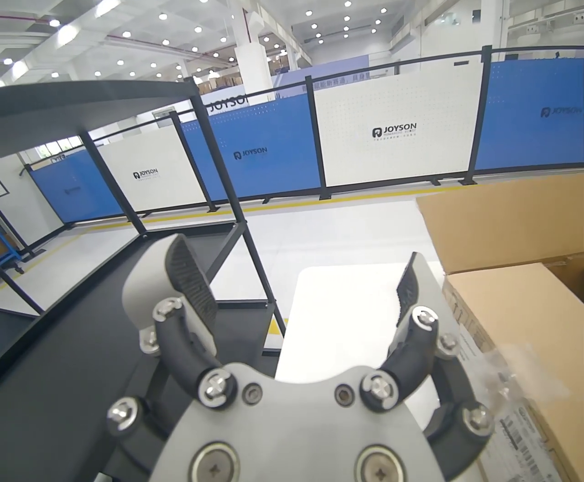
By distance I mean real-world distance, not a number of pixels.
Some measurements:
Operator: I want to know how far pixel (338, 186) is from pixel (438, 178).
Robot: 1.0 meters
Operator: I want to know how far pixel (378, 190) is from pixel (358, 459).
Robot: 2.6 meters
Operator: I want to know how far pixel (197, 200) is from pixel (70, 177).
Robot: 1.9 meters
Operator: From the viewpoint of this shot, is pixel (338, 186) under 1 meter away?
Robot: No
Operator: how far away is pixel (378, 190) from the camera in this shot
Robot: 2.4 meters
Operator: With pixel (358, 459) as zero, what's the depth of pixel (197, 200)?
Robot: 2.7 meters
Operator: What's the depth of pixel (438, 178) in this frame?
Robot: 2.2 meters
